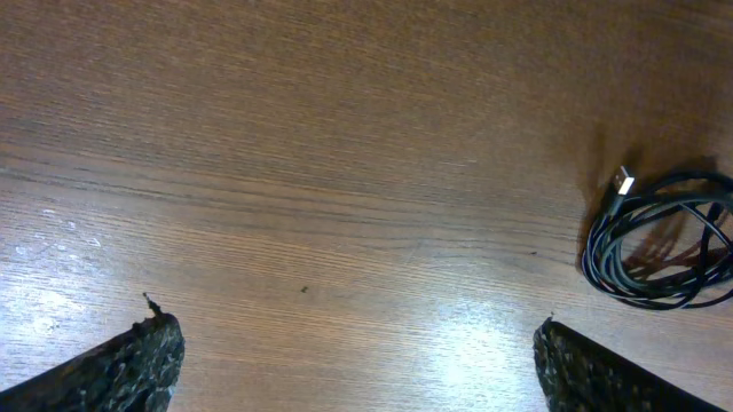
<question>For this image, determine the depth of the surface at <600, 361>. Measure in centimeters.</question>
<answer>It's 7.4 centimeters away.</answer>
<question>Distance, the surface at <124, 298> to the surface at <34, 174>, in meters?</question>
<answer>Just about 0.087 meters.</answer>
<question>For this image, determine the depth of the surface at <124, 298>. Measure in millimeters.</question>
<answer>That's 233 millimeters.</answer>
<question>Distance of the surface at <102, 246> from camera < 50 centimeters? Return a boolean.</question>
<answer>true</answer>
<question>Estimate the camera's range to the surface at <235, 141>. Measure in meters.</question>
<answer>0.208 meters, roughly.</answer>
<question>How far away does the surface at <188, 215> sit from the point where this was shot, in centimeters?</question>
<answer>I'd estimate 21.9 centimeters.</answer>
